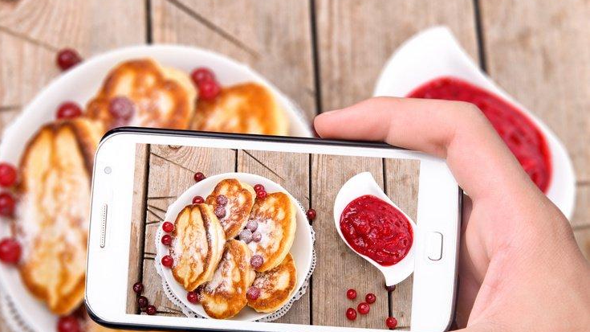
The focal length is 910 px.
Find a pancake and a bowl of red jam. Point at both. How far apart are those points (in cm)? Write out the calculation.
Pancake: at (55, 211), depth ≈ 42.9 cm
Bowl of red jam: at (473, 86), depth ≈ 44.8 cm
Offset in the image plane ≈ 21.0 cm
Depth offset = 44.8 - 42.9 = 1.9 cm
Straight-line distance = √(offset in the image plane² + depth offset²) = √(21.0² + 1.9²) = 21.1 cm
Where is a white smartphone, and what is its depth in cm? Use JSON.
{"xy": [271, 237], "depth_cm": 35.6}
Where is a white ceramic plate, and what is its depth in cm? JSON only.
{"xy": [44, 112], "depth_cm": 44.1}
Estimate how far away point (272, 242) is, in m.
0.36
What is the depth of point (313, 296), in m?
0.36
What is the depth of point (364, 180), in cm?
36.5
